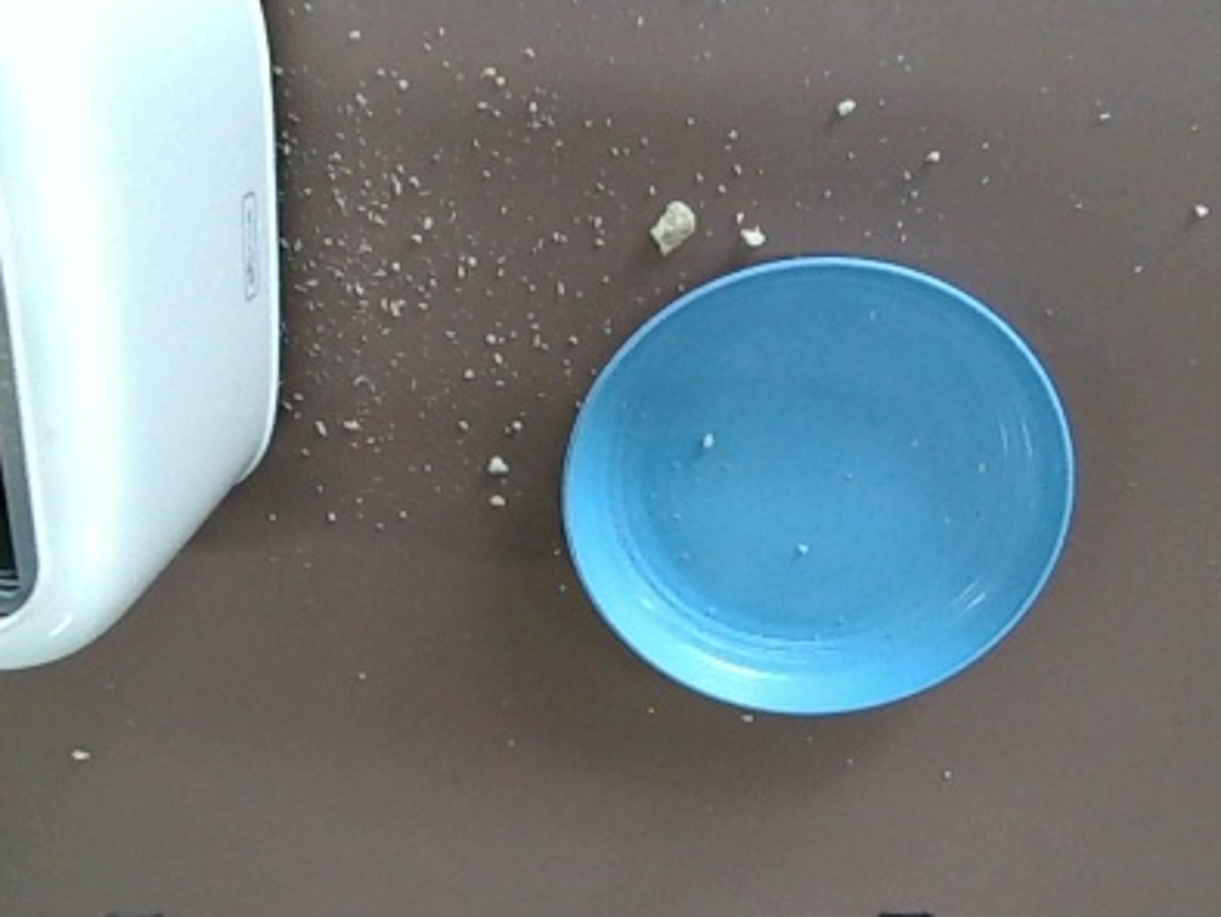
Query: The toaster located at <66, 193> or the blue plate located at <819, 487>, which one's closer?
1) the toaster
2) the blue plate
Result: 1) the toaster
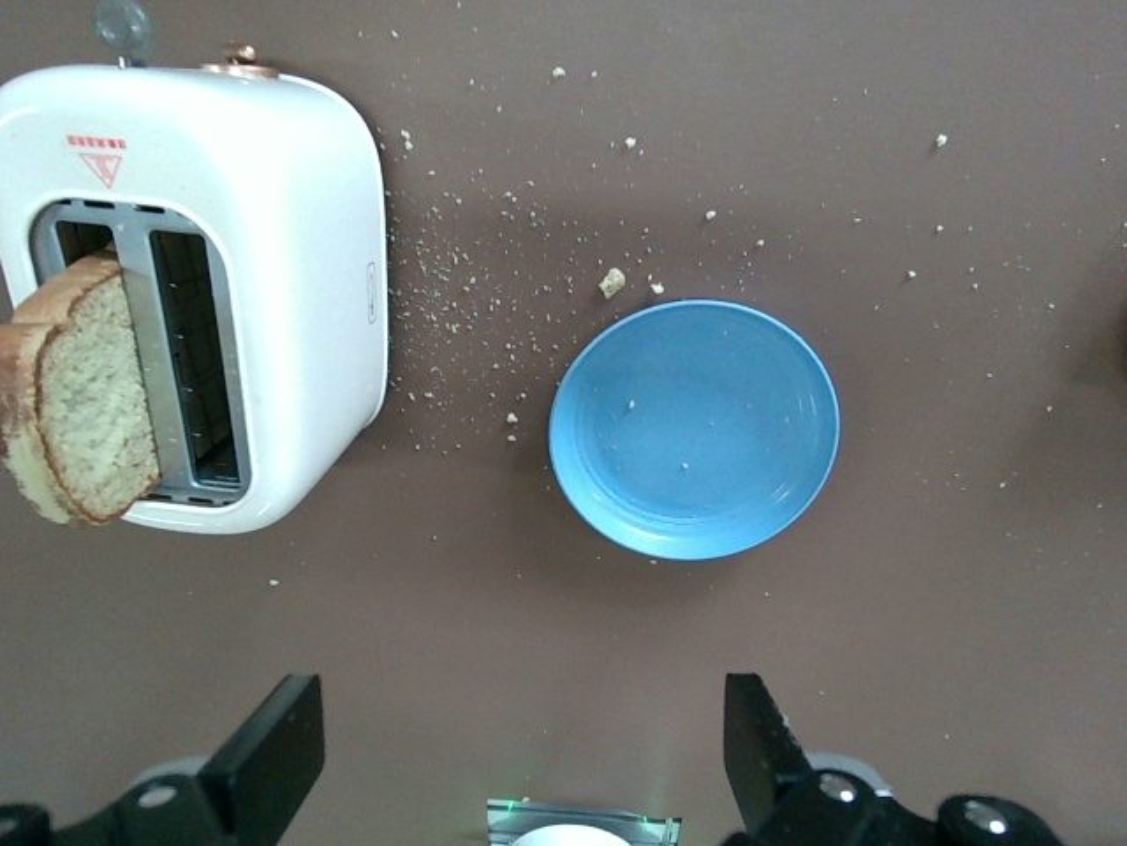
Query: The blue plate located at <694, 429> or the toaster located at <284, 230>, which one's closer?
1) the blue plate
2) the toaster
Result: 2) the toaster
